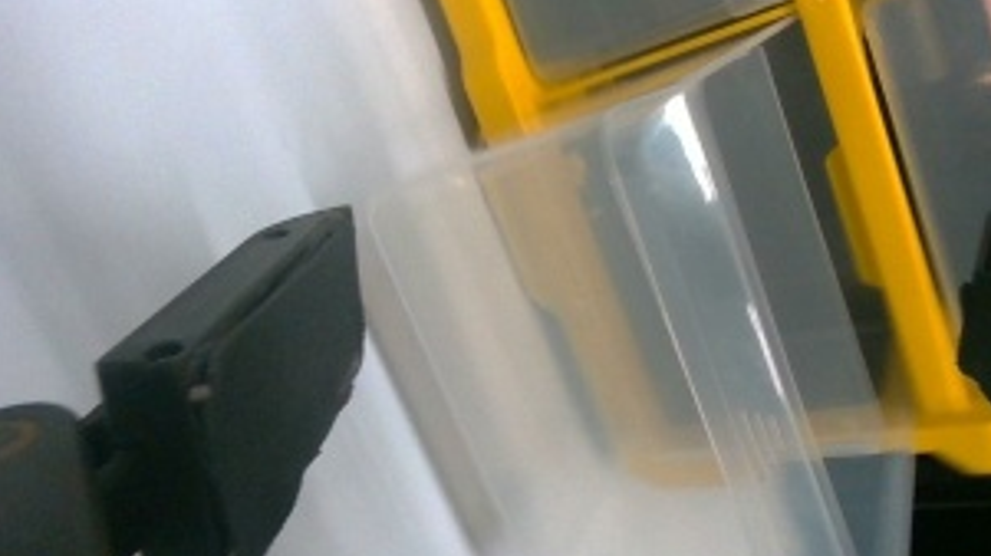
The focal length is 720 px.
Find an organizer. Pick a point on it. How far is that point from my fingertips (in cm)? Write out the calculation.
Where the fingertips would meet: pixel (644, 247), depth ≈ 11.2 cm
Organizer: pixel (607, 301), depth ≈ 22.9 cm
Ahead = object depth − fingertip depth = 22.9 − 11.2 = 11.7 cm
Right of the fingertips ≈ -0.3 cm
Down from the fingertips ≈ 2.4 cm
Total distance = √(ahead² + right² + down²) = √(11.7² + (-0.3)² + 2.4²) = 11.9 cm
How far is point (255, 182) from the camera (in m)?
0.16
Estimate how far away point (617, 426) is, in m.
0.25
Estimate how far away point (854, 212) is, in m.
0.20
